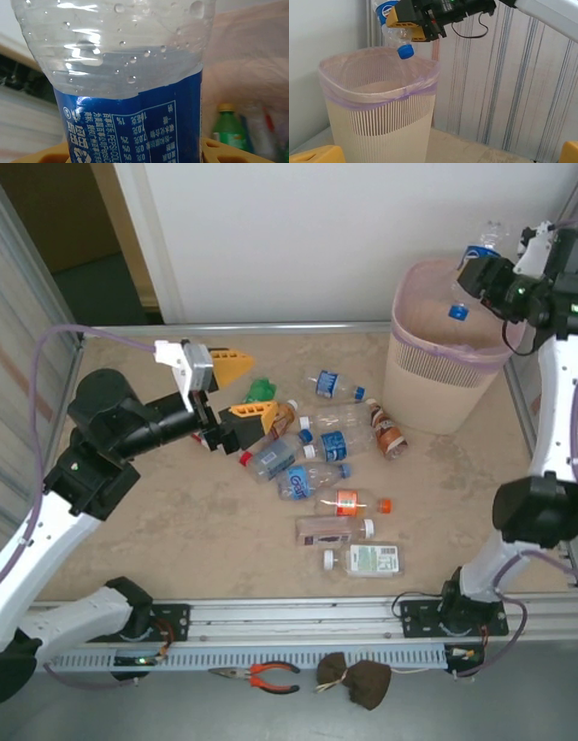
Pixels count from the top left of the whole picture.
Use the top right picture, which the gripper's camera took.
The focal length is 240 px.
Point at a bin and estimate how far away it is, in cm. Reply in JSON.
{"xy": [377, 129], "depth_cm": 48.7}
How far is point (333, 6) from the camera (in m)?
0.787
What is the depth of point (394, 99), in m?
0.469
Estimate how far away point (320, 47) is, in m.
0.776
